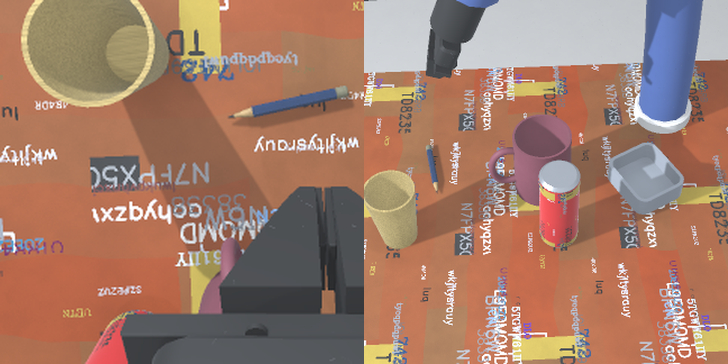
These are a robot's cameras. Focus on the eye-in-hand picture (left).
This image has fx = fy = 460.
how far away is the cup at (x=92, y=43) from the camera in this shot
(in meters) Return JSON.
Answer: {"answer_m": 0.329}
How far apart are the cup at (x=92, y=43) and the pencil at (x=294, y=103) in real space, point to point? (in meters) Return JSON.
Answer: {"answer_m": 0.150}
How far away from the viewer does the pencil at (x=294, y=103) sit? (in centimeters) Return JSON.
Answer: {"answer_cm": 33.5}
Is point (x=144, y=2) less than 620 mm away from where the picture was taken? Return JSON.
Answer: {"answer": true}
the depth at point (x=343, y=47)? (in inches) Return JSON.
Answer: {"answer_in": 12.9}
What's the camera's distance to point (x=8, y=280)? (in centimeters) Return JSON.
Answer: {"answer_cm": 40.6}
